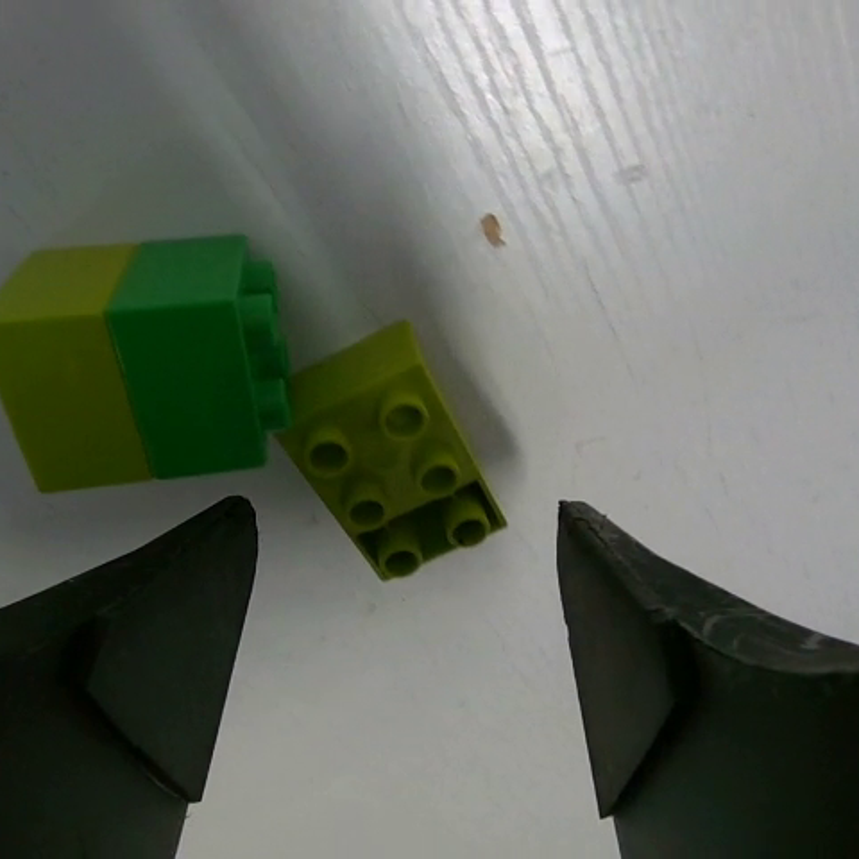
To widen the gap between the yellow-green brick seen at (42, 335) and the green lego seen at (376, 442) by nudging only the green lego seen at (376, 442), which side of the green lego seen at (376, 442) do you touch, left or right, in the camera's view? left
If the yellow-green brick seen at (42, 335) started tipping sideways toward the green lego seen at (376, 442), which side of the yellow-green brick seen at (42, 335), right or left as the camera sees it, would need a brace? right
